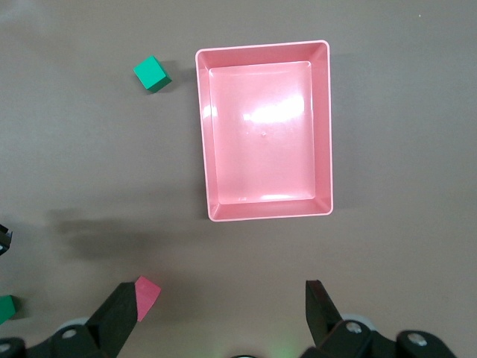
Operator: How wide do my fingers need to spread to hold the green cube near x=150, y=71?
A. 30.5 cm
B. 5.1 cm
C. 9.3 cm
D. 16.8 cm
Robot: B
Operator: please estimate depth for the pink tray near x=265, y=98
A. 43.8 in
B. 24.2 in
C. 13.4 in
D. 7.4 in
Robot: B
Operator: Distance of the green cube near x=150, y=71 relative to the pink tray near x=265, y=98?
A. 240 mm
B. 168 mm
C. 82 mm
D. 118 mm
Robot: A
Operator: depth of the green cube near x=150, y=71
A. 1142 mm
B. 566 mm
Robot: B
